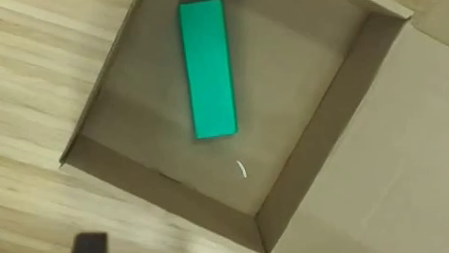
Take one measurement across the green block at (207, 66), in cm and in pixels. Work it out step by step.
Real span: about 9.0 cm
Opposite edges: (199, 1), (216, 136)
Span in pixels = sqrt((216 - 199)^2 + (136 - 1)^2) = 136 px
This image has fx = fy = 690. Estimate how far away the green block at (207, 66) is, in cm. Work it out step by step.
Distance from the camera = focal length * real span / span in pixels = 690 * 9.0 / 136 = 45.7 cm
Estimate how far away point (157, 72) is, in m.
0.474
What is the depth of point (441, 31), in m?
0.387
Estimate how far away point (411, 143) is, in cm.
40.6
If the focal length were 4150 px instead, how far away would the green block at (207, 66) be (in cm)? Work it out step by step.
Distance from the camera = focal length * real span / span in pixels = 4150 * 9.0 / 136 = 274.6 cm
